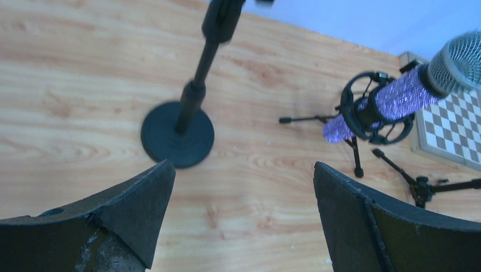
the glittery purple microphone located at [451, 73] lateral offset from the jaws: 17.7 cm to the right
the round-base stand located at [184, 148] lateral offset from the jaws: 8.8 cm to the left
the round-base stand located at [184, 148] forward separation from fingertips along the gripper's axis: 13.6 cm
TCP approach offset of the glittery purple microphone located at [451, 73]: 9.2 cm
